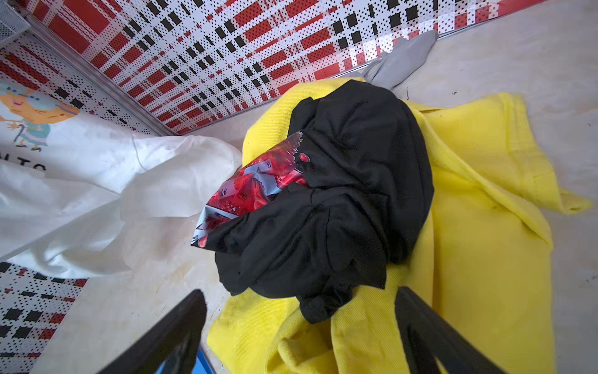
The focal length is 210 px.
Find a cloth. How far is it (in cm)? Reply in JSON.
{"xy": [90, 156], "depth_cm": 28.4}
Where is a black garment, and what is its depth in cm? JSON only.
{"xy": [316, 244], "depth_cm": 17.0}
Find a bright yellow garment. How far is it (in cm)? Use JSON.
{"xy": [476, 268], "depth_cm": 14.3}
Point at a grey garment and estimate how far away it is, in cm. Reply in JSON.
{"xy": [389, 70], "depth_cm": 36.2}
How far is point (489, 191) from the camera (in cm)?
16.7
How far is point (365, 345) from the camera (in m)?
0.152
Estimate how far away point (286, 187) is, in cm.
20.9
